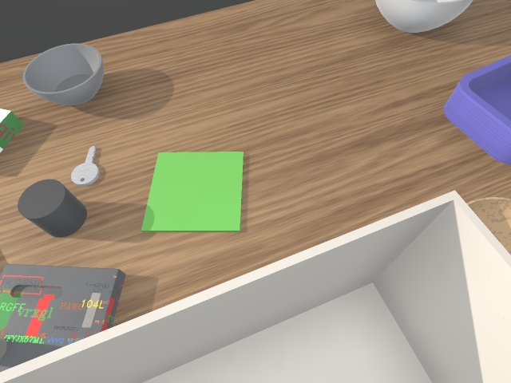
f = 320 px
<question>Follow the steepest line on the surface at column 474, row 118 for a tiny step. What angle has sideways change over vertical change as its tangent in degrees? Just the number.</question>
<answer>0</answer>
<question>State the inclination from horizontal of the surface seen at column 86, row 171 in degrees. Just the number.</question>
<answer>0</answer>
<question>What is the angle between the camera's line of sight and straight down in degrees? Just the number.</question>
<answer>31</answer>
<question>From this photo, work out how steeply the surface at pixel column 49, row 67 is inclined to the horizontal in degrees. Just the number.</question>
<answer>64</answer>
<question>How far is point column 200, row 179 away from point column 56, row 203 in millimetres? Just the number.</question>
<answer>119</answer>
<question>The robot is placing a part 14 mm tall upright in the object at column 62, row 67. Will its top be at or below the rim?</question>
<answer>yes</answer>
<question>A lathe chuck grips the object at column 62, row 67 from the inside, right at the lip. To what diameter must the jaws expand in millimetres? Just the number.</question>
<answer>78</answer>
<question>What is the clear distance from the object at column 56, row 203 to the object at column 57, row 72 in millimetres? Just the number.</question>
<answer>107</answer>
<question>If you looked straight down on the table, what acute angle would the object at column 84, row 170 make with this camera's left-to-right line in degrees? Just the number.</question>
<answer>69</answer>
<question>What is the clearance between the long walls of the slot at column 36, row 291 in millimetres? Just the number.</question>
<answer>10</answer>
